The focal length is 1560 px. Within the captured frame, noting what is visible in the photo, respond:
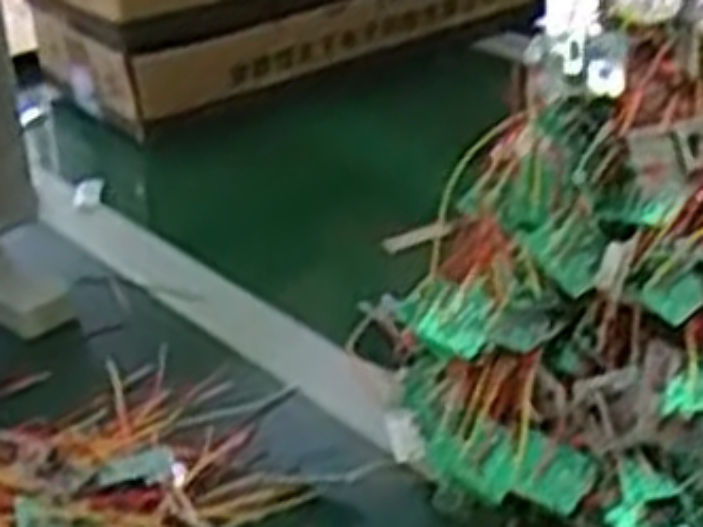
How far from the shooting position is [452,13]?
139.2 centimetres

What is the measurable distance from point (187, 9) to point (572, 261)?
0.715 m

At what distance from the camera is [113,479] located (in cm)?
74.4

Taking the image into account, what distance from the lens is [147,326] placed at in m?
0.986

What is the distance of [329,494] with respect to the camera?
764mm

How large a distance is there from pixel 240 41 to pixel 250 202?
0.136 meters

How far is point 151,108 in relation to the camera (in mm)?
1267

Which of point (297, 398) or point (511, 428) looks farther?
point (297, 398)

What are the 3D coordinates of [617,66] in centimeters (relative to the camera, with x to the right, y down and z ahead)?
(9.9, -7.3, 57.9)

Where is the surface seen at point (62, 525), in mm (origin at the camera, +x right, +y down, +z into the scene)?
(-123, 112, 667)

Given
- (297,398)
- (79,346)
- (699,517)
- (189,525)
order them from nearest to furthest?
(699,517) → (189,525) → (297,398) → (79,346)

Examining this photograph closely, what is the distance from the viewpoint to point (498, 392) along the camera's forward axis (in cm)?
60.8

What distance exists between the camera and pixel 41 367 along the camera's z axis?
929 mm

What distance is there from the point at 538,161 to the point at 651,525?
14.8 cm

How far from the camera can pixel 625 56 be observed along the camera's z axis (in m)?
0.577

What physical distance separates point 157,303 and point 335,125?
345 mm

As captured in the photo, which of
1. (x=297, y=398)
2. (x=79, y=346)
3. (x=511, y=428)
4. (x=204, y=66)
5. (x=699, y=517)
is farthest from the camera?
(x=204, y=66)

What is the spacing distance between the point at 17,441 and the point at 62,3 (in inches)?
27.00

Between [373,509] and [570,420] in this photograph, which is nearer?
[570,420]

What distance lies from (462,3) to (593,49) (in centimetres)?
82.6

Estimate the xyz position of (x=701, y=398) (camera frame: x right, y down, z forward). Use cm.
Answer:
(11.5, 4.4, 51.6)

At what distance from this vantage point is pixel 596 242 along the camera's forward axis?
0.570 m

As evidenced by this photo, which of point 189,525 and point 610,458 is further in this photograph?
point 189,525
